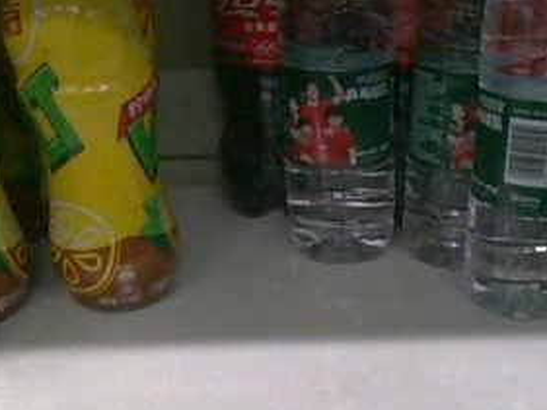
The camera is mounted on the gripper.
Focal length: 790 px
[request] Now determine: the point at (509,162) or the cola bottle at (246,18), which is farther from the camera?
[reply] The cola bottle at (246,18).
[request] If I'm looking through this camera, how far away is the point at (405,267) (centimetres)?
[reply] Approximately 47 centimetres.
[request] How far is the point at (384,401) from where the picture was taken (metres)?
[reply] 0.34 metres or so.
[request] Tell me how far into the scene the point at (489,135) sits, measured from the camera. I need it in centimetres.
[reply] The camera is 38 centimetres from the point at (489,135).
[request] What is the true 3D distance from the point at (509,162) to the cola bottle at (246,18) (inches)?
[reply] Somewhere around 7 inches.
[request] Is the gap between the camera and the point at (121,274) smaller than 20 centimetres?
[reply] No.
